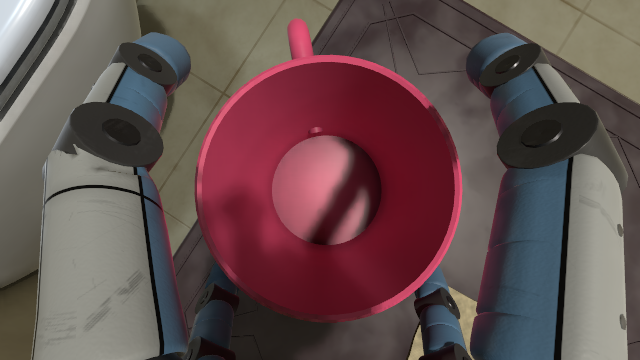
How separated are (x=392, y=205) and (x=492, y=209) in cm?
9.6

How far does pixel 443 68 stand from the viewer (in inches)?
9.29

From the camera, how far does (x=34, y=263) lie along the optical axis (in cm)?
46.2

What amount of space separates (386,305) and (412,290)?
1.2cm

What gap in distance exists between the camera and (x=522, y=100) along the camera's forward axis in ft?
0.23

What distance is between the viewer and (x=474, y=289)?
0.744 feet

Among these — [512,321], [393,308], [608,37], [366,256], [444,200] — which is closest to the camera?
[512,321]

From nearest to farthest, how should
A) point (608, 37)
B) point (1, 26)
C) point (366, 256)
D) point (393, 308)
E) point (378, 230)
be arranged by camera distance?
point (366, 256) → point (378, 230) → point (393, 308) → point (1, 26) → point (608, 37)

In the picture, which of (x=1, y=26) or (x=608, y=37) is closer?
(x=1, y=26)

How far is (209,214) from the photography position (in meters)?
0.12

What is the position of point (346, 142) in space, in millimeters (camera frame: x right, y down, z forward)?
(21, -30, 229)

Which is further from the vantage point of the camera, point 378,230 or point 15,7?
point 15,7

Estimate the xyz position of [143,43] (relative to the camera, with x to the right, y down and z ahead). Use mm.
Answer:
(-55, -42, 89)

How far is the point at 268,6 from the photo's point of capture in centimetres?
67.7

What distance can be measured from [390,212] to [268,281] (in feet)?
0.32

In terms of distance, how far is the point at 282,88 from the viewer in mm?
136

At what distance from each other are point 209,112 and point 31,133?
373 millimetres

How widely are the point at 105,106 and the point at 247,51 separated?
68.4 cm

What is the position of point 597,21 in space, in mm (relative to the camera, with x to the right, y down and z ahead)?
(635, -363, 659)

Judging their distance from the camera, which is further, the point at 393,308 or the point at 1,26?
the point at 1,26

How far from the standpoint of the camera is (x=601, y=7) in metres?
0.66

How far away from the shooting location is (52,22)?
277 mm

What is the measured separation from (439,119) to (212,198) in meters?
0.10
